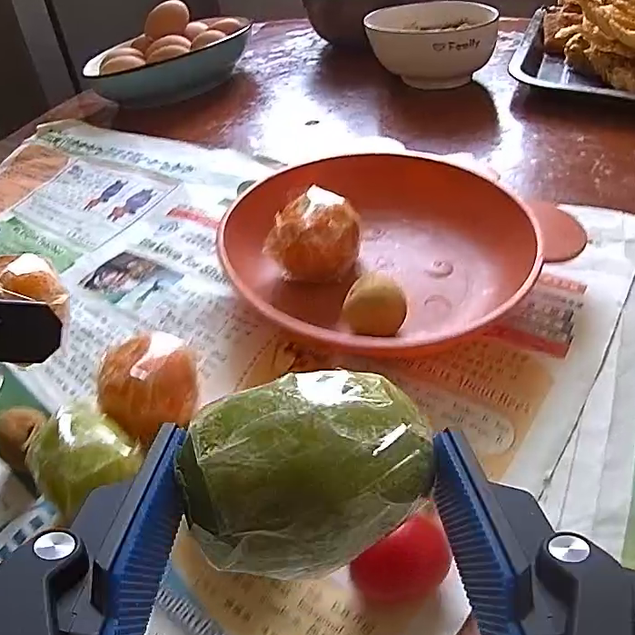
If we want the brown fruit at (15, 434) and the red tomato at (401, 559) less likely to touch, which way should the brown fruit at (15, 434) be nudged sideways in the picture, right or left?
Left.

Trimming a strip off just one side edge, which side, left or right, would you crop to cut out the green apple but keep the red tomato at (401, 559)?
Left.

Would the NumPy slice img[:, :img.shape[1] // 2] include the green apple?
Yes.

If I put my fingers on the left side of the brown fruit at (15, 434), from the camera's view, are they between the brown fruit at (15, 434) and the wrapped green fruit at (309, 471)?
No.

With only the camera's flash lighting them and equally reflective surfaces, which should I tell someone will look brighter, the green apple or the wrapped green fruit at (309, 471)?
The wrapped green fruit.

Under the rule 'ignore the green apple unless it is the nearer of it and the wrapped green fruit at (309, 471) to the lens', is the green apple ignored?
Yes.

